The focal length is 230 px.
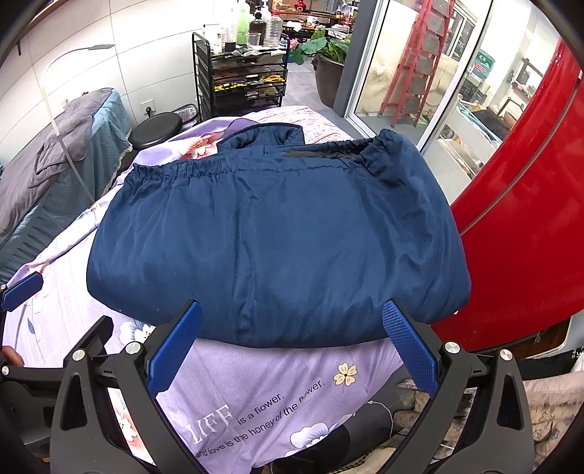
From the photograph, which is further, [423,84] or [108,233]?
[423,84]

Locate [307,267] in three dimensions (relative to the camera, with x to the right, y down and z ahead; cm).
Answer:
(1.8, 3.3, 24.3)

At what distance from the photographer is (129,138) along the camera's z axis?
0.93 metres

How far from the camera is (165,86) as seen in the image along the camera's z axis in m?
1.08

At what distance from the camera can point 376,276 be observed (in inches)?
9.12

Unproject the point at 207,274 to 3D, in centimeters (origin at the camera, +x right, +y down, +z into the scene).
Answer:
(-9.2, 4.1, 23.4)

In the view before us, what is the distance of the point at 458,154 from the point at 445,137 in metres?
0.15

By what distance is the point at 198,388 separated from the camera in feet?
0.95

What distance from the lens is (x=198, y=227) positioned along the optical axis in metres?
0.26

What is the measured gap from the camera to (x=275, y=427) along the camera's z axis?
260 mm

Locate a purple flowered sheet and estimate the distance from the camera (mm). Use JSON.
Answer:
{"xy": [277, 379], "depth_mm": 303}

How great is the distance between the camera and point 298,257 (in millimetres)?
248

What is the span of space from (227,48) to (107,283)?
3.037 ft

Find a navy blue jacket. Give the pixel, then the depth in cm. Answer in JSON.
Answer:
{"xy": [277, 240], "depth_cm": 25.6}

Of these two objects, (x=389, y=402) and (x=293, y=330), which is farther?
(x=389, y=402)

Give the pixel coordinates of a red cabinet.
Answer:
(529,218)

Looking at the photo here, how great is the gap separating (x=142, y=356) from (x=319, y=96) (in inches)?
113.69

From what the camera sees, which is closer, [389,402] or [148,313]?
[148,313]

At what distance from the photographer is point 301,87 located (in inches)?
94.98

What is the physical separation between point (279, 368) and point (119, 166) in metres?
1.15
